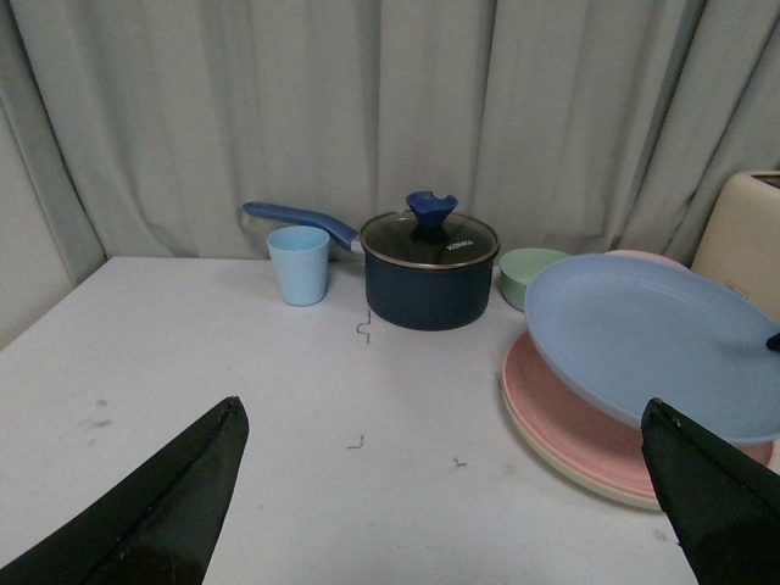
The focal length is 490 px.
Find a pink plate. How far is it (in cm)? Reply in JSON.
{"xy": [586, 444], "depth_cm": 42.3}
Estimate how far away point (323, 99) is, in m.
0.577
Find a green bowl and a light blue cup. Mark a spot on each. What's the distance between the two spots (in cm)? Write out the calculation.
Green bowl: pixel (521, 265), depth ≈ 67.0 cm
Light blue cup: pixel (299, 246), depth ≈ 62.8 cm
Offset in the image plane ≈ 29.8 cm
Depth offset = 67.0 − 62.8 = 4.2 cm
Straight-line distance = √(offset in the image plane² + depth offset²) = √(29.8² + 4.2²) = 30.1 cm
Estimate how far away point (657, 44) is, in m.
0.545
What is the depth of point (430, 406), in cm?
46.8
